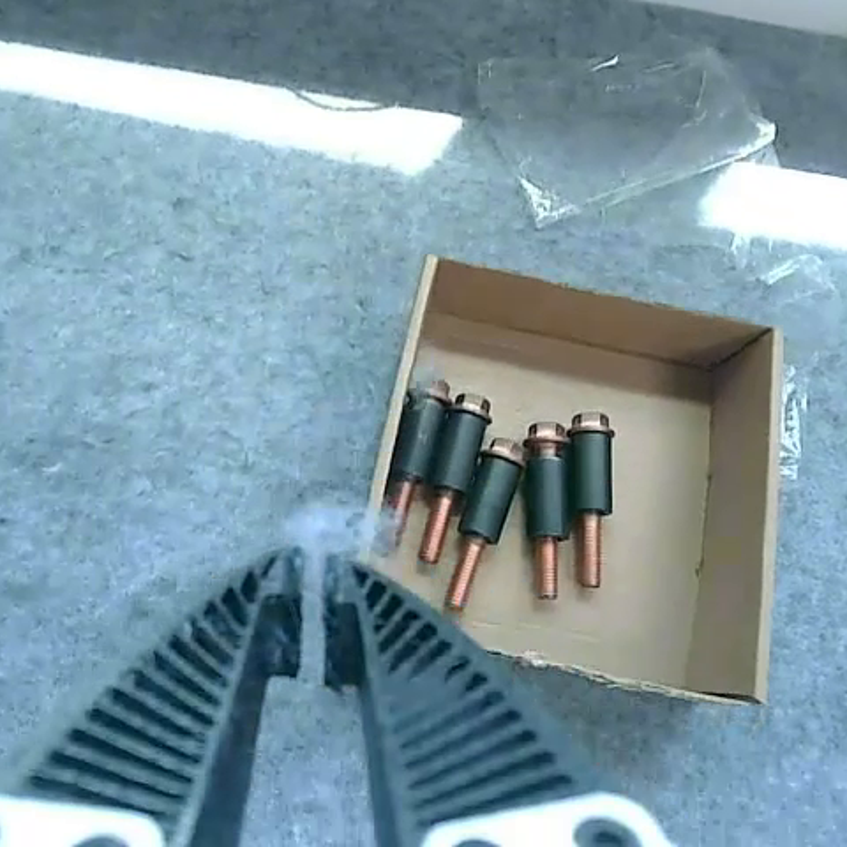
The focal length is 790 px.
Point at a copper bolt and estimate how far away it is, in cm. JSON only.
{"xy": [473, 546], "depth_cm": 33.1}
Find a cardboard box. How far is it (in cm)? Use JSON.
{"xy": [685, 383], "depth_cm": 37.1}
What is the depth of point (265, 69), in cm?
41.9
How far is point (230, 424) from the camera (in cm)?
35.5
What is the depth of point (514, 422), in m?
0.362
